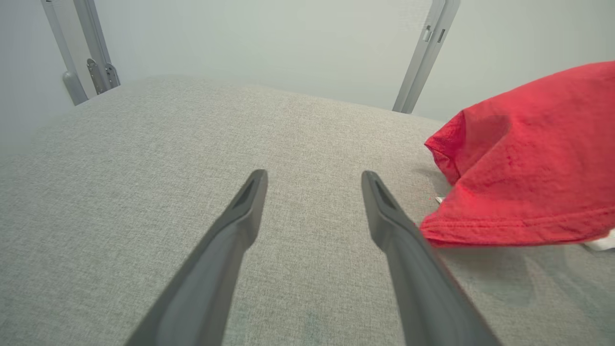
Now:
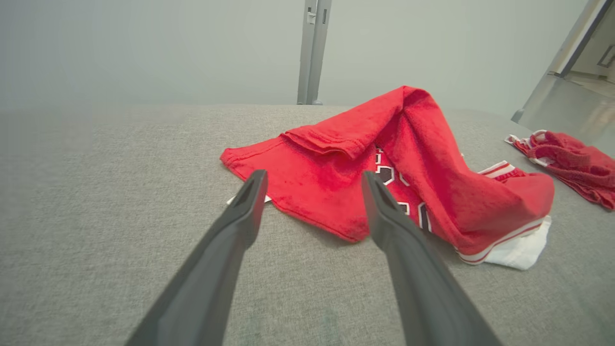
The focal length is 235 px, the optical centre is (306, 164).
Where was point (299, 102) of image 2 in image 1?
[393, 110]
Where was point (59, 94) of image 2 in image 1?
[201, 70]
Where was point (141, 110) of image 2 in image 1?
[278, 93]
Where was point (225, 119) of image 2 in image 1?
[344, 113]
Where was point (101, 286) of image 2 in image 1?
[269, 206]
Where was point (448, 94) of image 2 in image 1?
hidden
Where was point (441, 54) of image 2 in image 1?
hidden
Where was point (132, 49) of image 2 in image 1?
[265, 43]
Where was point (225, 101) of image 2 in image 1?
[326, 99]
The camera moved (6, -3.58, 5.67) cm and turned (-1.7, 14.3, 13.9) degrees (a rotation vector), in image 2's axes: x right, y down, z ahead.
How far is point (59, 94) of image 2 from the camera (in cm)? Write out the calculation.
In image 1: (201, 70)
Lens distortion: too large to triangulate
Estimated depth ≈ 58.7 cm
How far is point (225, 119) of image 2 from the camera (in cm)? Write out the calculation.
In image 1: (344, 113)
Lens distortion: small
Corrected for the turn = (344, 113) rotated by (1.7, -14.3, -13.9) degrees = (271, 105)
Shift in x = 271 − 225 = 46 px
Pixels from centre = 271 − 306 = -35 px
Depth = (focal length × move right − pixels from centre × move ahead) / shift = (235 × 6 − (-35) × 5.67) / 46 = (1410 − (-198.45)) / 46 = 1608.45 / 46 = 35.0 cm
